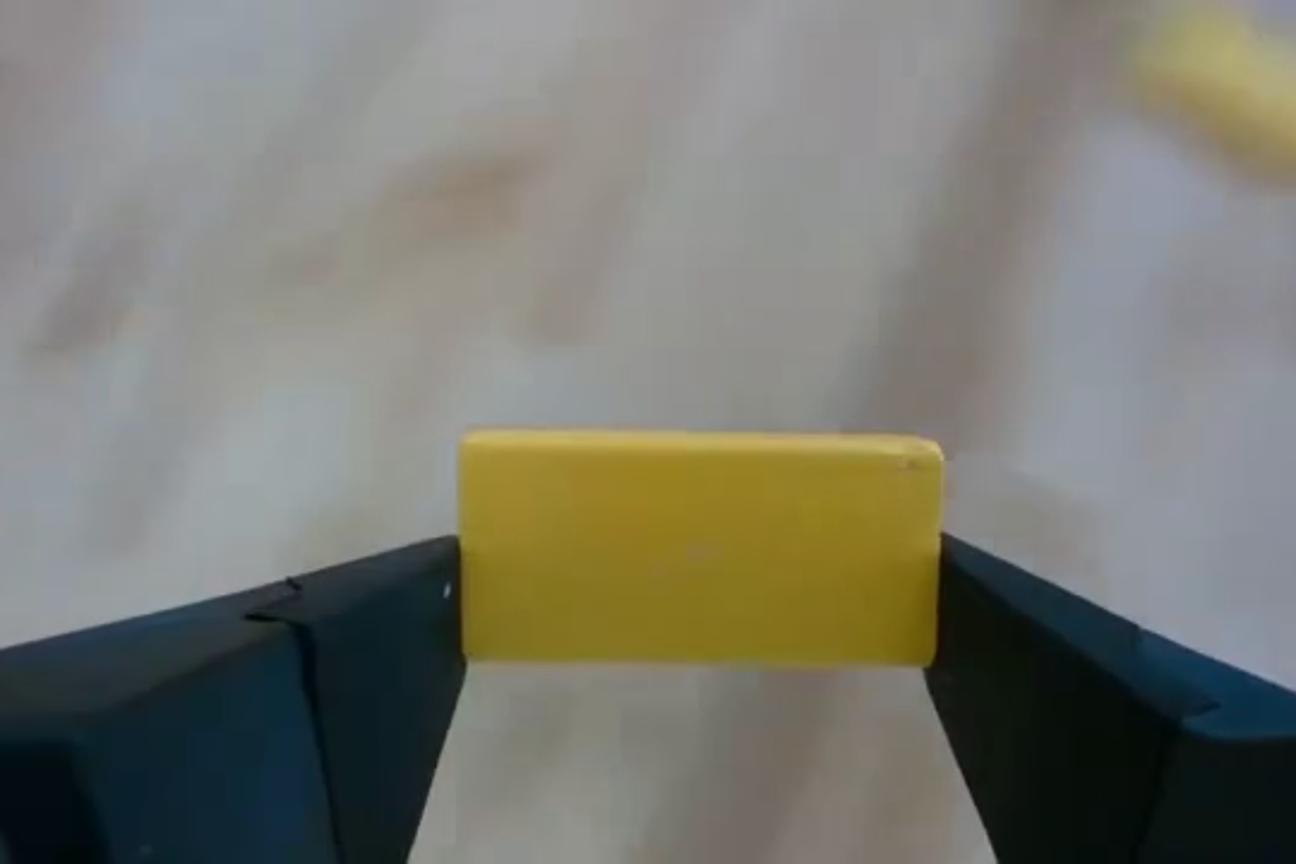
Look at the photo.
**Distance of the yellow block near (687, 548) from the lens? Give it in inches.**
3.7 inches

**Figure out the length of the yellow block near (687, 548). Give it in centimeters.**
5.8 centimeters

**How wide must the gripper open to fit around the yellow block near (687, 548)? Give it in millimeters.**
28 millimeters

